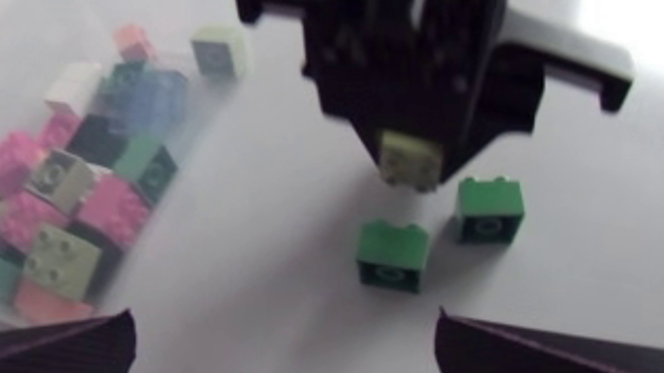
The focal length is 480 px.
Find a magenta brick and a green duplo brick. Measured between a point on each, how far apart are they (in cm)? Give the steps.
Magenta brick: at (113, 212), depth ≈ 25.0 cm
Green duplo brick: at (488, 215), depth ≈ 20.9 cm
Offset across the image ≈ 18.8 cm
Depth offset = 25.0 − 20.9 = 4.1 cm
Straight-line distance = √(offset across the image² + depth offset²) = √(18.8² + 4.1²) = 19.2 cm
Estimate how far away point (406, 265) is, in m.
0.204
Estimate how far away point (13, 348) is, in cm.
6.1
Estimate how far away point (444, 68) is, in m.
0.112
